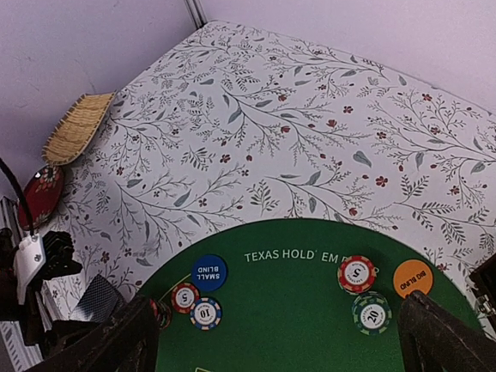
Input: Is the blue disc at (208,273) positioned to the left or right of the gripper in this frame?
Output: That's left.
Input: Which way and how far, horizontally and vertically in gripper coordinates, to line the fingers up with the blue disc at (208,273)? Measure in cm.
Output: You'd move 8.2cm left and 18.3cm down.
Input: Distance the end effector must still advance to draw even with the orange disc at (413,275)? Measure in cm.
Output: Roughly 15.1cm ahead of the tips.
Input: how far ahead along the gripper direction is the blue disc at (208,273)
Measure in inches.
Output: 7.5in or so.
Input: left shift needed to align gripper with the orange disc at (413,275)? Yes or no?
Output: no
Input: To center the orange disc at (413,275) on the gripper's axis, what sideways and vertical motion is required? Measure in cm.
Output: Move the gripper 16.0cm right and 15.5cm down.
